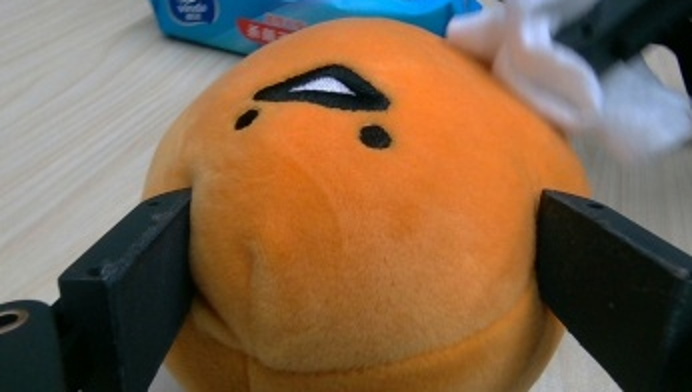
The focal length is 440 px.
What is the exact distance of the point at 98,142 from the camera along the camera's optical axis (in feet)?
0.695

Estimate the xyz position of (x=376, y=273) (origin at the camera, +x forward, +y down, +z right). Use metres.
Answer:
(0.070, 0.012, 0.005)

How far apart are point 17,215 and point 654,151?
0.231m

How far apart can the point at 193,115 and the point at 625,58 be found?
4.35 inches

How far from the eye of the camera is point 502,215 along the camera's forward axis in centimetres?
8.0

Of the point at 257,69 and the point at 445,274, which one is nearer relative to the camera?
the point at 445,274

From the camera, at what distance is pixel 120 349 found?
0.060 metres

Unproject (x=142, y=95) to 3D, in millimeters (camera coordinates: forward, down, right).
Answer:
(242, -58, -116)

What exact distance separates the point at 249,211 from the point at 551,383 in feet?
0.449

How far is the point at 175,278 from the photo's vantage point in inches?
2.97

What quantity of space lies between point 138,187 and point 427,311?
16.7cm

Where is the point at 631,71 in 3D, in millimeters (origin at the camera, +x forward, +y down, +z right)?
(124, -35, 80)

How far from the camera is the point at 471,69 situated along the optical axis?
0.102m

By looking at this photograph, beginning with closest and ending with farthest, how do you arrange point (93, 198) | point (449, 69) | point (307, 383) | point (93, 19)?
1. point (307, 383)
2. point (449, 69)
3. point (93, 198)
4. point (93, 19)

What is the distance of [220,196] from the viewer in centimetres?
7.7

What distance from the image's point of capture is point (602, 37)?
4.23 inches

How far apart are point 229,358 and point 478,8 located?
315 millimetres

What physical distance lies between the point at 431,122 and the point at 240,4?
20.8 cm

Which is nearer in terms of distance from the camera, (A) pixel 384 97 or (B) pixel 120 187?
(A) pixel 384 97

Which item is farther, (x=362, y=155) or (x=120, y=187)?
(x=120, y=187)

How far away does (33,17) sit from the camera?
0.948ft

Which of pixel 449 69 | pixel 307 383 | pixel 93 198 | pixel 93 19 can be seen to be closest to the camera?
pixel 307 383

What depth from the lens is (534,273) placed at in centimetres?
8.9
